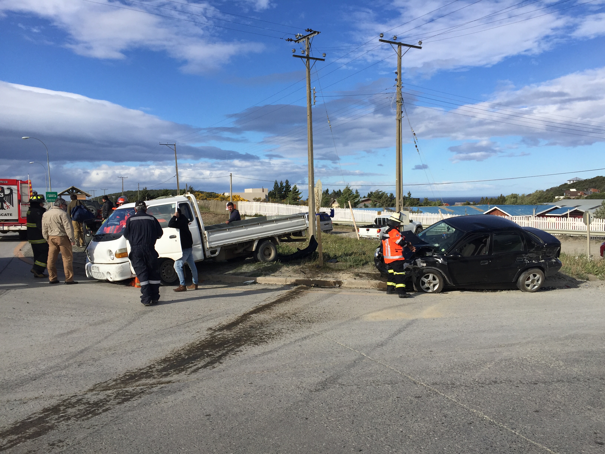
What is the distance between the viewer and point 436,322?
22.0ft

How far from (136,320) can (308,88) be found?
15183 millimetres

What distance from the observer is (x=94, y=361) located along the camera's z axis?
5016 mm

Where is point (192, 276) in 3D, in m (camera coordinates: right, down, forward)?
(-2.42, 1.09, 9.78)

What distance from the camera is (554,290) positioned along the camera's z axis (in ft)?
31.4

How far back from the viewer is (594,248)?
25078mm

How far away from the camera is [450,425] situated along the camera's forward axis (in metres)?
3.51

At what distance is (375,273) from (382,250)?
2.51 feet

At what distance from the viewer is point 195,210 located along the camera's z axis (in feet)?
34.1

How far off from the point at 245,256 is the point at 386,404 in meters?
8.89

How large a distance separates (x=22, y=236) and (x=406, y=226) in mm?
19592

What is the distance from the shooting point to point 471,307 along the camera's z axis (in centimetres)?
774

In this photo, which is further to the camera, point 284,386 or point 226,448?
point 284,386

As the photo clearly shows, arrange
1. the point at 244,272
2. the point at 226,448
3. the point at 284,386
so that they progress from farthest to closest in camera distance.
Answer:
the point at 244,272 → the point at 284,386 → the point at 226,448

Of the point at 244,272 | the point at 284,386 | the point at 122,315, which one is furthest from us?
the point at 244,272

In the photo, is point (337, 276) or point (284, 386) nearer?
point (284, 386)

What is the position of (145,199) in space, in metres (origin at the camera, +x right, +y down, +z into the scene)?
(-4.29, -0.75, 12.16)

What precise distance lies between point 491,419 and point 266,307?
4615 millimetres

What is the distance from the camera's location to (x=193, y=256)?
9711 mm

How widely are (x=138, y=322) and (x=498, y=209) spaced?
49.7 metres

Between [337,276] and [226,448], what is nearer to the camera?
[226,448]

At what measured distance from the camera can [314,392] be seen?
411 centimetres

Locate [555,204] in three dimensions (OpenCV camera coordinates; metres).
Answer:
(33.79, -3.06, 59.38)
